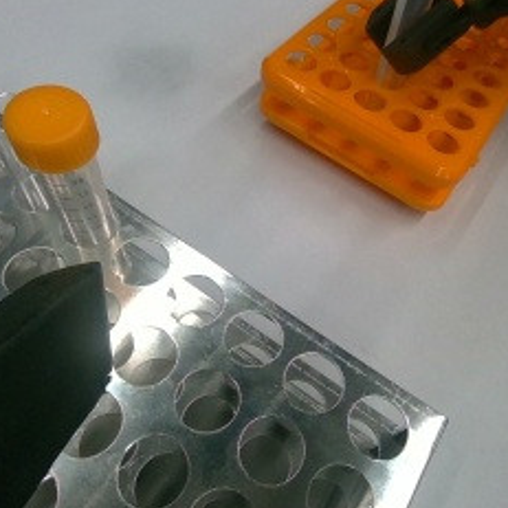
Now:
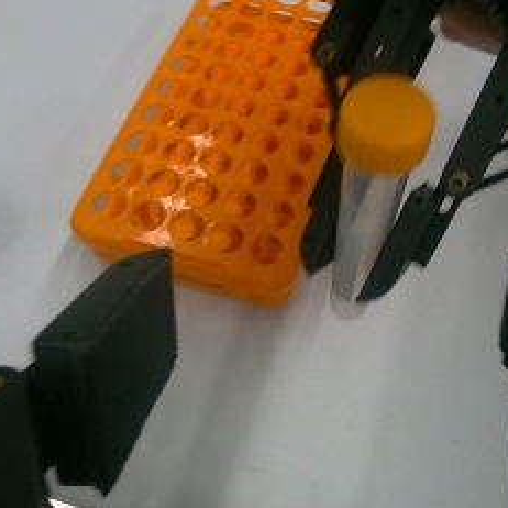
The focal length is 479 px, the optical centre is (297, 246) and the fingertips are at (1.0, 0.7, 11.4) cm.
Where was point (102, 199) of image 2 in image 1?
[296, 54]
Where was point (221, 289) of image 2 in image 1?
[377, 172]
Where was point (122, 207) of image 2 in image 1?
[313, 66]
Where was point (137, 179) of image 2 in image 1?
[329, 52]
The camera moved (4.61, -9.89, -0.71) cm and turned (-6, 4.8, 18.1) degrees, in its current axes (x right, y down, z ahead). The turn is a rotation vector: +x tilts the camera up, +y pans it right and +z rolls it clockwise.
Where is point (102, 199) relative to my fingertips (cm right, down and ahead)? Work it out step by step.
Same point in image 1: (296, 54)
Lens distortion: small
Corrected for the turn = (296, 54) rotated by (6, -4.8, -18.1) degrees = (184, 9)
Shift in y = 9 − 199 = -190 px
Pixels from centre = 9 − 246 = -237 px
Depth = (focal length × move down − pixels from centre × move ahead) ÷ shift = (479 × (-9.89) − (-237) × (-0.71)) ÷ (-190) = (-4737.31 − 168.27) ÷ (-190) = -4905.58 ÷ (-190) = 25.8 cm
Right of the camera = (x − centre x) × depth ÷ focal length = (102 − 297) × 25.8 ÷ 479 = -10.5 cm
Down from the camera = (y − centre y) × depth ÷ focal length = (199 − 246) × 25.8 ÷ 479 = -2.5 cm
Offset = (right, down, depth) − fingertips = (-10.5, -2.5, 25.8) − (1.0, 0.7, 11.4) = (-11.5, -3.2, 14.4) cm
If I closed now, would that point be between the fingertips? no
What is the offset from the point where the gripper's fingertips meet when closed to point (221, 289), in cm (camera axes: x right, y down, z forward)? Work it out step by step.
Same point in image 1: (377, 172)
Lens distortion: small
Corrected for the turn = (377, 172) rotated by (6, -4.8, -18.1) degrees = (303, 106)
Shift in y = 106 − 289 = -183 px
Pixels from centre = 106 − 246 = -140 px
Depth = (focal length × move down − pixels from centre × move ahead) ÷ shift = (479 × (-9.89) − (-140) × (-0.71)) ÷ (-183) = (-4737.31 − 99.4) ÷ (-183) = -4836.71 ÷ (-183) = 26.4 cm
Right of the camera = (x − centre x) × depth ÷ focal length = (221 − 297) × 26.4 ÷ 479 = -4.2 cm
Down from the camera = (y − centre y) × depth ÷ focal length = (289 − 246) × 26.4 ÷ 479 = 2.4 cm
Offset = (right, down, depth) − fingertips = (-4.2, 2.4, 26.4) − (1.0, 0.7, 11.4) = (-5.2, 1.7, 15.0) cm
If I closed now, would that point be between the fingertips? no
